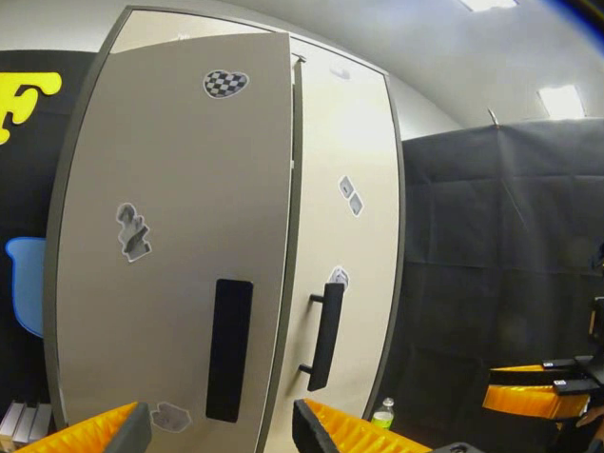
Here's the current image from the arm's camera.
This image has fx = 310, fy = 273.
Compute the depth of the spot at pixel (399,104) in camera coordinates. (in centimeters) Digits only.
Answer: 223.3
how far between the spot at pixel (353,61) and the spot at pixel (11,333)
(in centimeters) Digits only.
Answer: 113.6
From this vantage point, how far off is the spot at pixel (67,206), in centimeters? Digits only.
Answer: 26.8
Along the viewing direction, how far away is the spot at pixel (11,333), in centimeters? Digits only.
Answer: 47.4
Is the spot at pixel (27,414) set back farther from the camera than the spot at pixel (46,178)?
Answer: No.
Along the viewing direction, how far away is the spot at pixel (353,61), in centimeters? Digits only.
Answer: 57.0
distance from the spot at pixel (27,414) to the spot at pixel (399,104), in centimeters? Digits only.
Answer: 282.9
